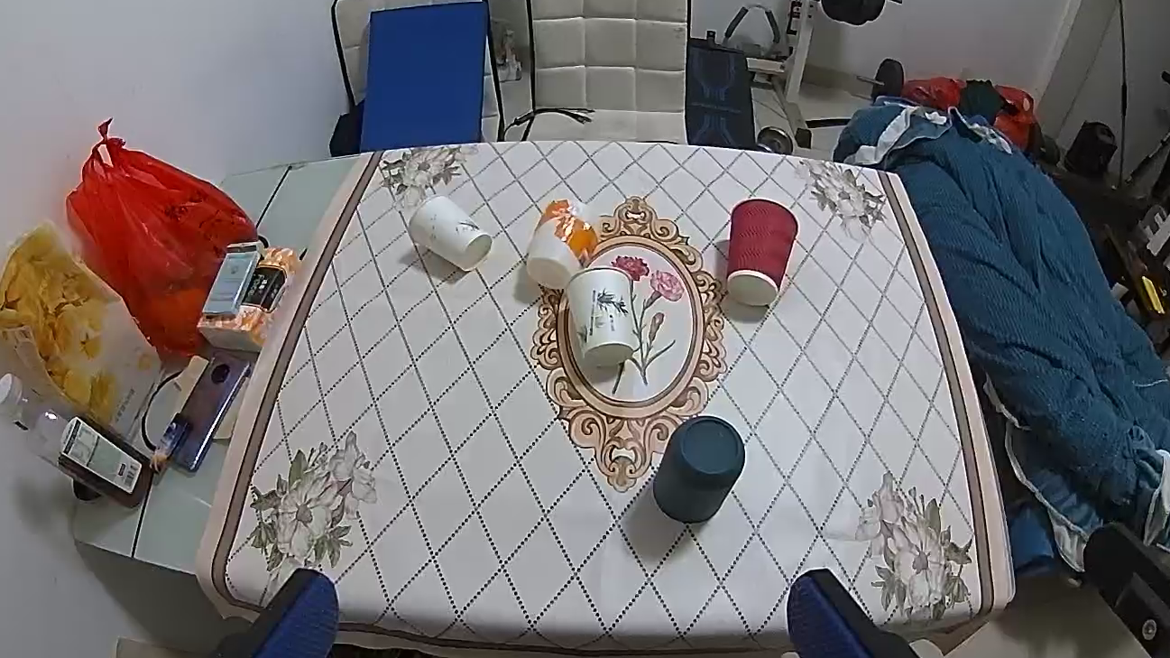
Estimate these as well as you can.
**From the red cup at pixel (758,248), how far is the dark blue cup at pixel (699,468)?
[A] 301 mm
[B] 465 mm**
A

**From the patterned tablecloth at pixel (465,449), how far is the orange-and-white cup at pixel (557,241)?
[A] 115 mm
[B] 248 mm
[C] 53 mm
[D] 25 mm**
B

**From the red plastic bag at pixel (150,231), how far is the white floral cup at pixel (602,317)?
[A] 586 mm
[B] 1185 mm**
A

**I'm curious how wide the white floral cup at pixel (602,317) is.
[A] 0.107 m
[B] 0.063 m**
B

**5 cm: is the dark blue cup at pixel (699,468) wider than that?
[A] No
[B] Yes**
B

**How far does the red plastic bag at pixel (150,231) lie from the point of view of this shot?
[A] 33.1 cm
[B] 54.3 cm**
B

